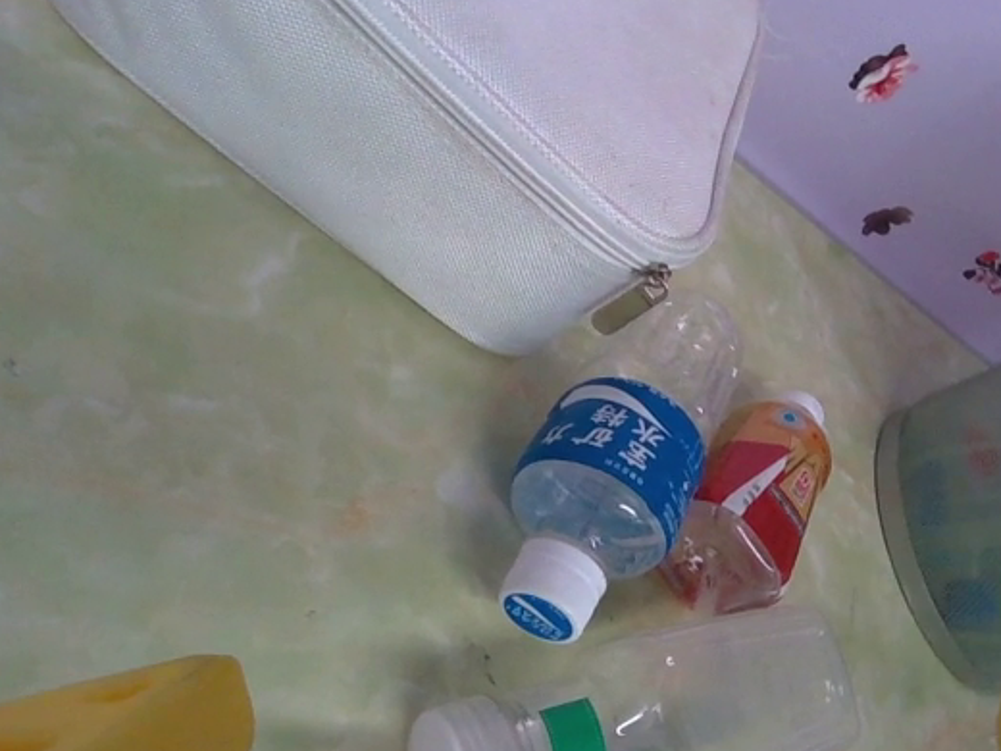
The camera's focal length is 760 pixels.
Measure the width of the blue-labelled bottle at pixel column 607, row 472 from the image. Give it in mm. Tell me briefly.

It measures about 59 millimetres.

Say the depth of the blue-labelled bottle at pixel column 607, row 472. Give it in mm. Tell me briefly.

Maybe 252 millimetres.

